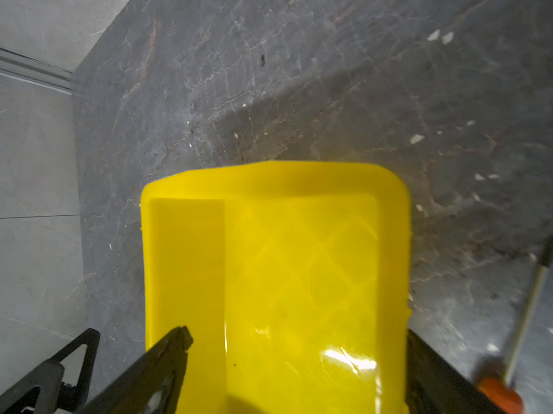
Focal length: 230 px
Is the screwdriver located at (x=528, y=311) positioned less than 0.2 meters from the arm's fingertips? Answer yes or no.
yes
